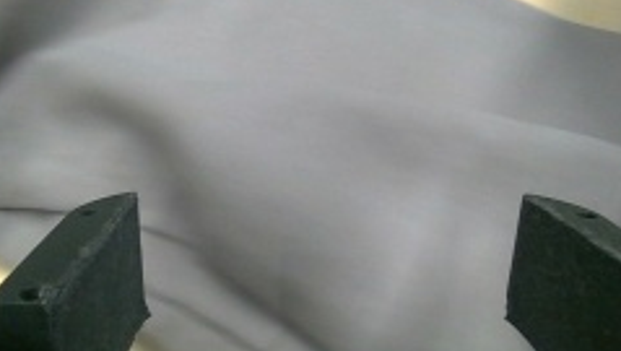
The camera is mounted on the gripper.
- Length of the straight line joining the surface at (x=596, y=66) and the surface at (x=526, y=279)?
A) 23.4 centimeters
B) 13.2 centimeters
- B
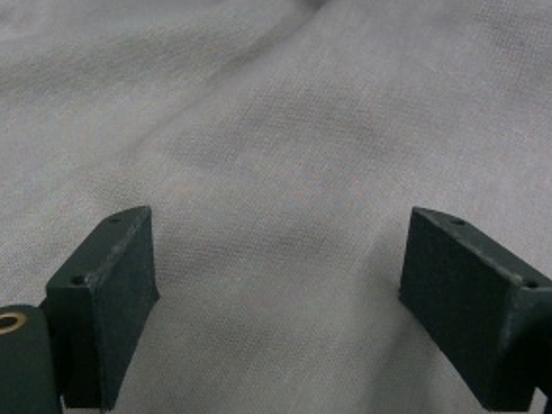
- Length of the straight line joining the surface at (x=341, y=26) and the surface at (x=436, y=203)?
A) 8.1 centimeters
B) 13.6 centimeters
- A
